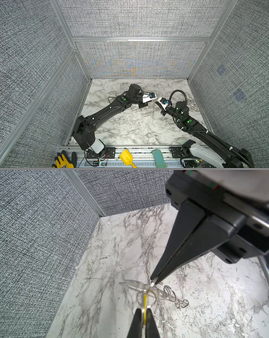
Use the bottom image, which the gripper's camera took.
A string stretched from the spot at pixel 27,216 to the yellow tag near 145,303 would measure 569 mm.
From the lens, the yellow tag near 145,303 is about 88 mm away.
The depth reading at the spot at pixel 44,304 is 453 mm.
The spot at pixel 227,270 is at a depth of 278 mm.
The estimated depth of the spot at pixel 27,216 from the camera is 431 mm.
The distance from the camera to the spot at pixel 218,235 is 71 mm.
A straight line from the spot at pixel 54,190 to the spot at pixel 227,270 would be 758 mm long.
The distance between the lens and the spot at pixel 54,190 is 514 mm.
